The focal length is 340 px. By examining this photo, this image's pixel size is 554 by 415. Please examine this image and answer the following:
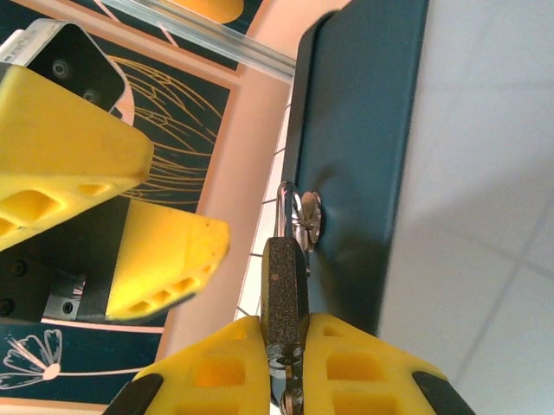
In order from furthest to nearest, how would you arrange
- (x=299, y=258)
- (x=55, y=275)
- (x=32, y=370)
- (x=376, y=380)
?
(x=32, y=370), (x=55, y=275), (x=299, y=258), (x=376, y=380)

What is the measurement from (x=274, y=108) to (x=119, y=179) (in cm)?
70.6

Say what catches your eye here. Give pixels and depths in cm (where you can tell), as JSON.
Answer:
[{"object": "key", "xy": [291, 391]}, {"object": "padlock", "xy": [285, 285], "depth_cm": 8.4}]

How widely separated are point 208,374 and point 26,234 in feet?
0.213

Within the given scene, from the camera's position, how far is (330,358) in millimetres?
70

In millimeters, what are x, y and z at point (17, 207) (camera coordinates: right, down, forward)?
(-65, -1, 85)

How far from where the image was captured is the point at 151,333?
2.107 ft

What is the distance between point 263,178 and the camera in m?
0.716

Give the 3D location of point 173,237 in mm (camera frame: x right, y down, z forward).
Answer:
(-46, 12, 152)

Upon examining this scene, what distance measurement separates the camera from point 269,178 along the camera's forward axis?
67.2 centimetres

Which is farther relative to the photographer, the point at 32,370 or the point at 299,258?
the point at 32,370

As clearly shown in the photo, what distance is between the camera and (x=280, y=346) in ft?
0.241

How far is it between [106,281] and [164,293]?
2.7 cm

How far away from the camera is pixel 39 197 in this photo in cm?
9.0

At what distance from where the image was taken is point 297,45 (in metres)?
0.702

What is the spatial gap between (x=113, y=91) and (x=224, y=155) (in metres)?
0.529

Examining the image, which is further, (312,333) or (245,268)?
(245,268)

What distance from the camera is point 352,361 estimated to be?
7.0cm
